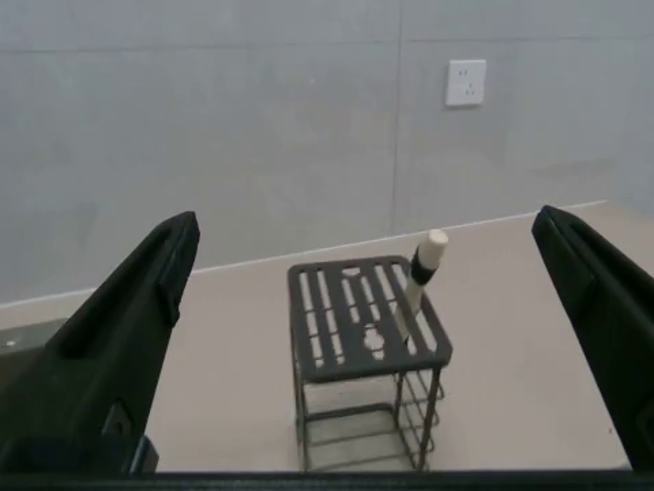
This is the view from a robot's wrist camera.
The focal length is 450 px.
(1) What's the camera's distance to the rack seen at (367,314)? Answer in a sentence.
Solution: That's 358 millimetres.
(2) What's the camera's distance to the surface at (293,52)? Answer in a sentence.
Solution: That's 771 millimetres.
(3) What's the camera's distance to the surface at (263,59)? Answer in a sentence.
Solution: That's 759 millimetres.
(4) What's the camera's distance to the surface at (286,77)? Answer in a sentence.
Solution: That's 784 millimetres.
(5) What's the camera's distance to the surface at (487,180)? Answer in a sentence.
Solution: That's 1030 millimetres.
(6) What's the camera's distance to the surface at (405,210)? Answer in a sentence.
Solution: That's 989 millimetres.
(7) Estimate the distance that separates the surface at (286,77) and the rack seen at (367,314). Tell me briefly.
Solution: Around 561 millimetres.
